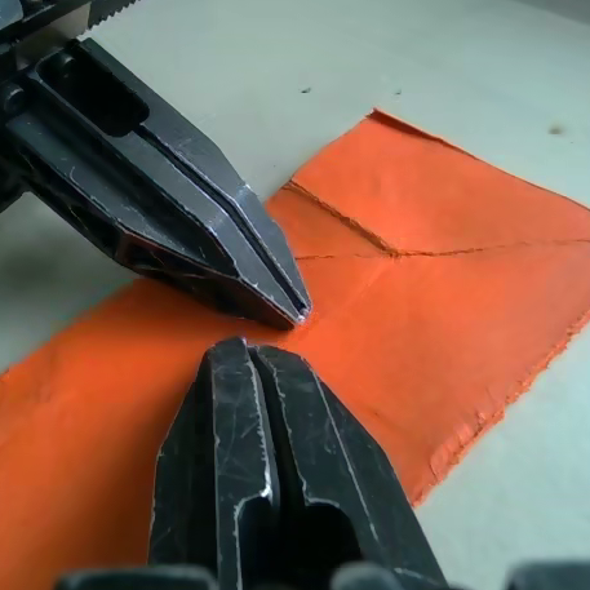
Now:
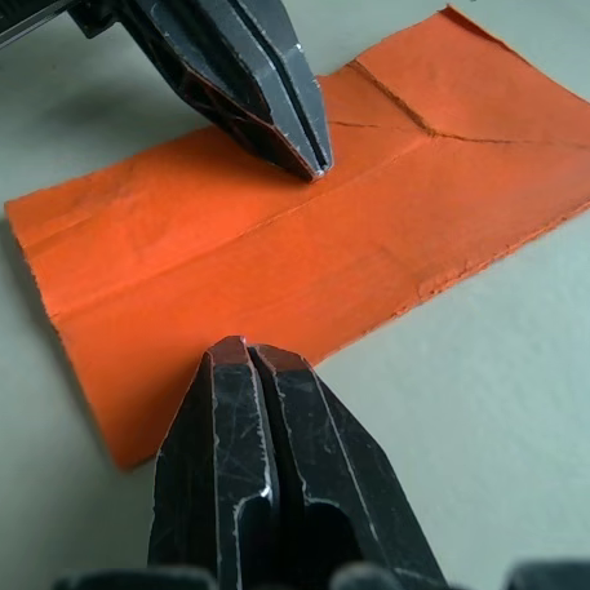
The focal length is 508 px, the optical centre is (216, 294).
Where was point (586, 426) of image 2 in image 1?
out of view
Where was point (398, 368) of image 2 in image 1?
hidden
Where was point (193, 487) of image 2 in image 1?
on the gripper
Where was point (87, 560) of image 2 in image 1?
out of view
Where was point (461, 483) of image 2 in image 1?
out of view
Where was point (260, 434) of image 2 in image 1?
on the gripper
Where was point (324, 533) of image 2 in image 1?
on the gripper
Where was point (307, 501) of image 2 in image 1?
on the gripper
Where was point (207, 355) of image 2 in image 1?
on the gripper
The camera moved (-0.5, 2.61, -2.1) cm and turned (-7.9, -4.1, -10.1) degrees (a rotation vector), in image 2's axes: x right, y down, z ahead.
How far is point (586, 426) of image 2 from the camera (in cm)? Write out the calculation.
Match in image 1: out of view, so can't triangulate
Depth by eye: about 9.8 cm
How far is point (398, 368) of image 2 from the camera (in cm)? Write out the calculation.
Match in image 1: hidden, so can't triangulate
Depth by eye: about 10.6 cm
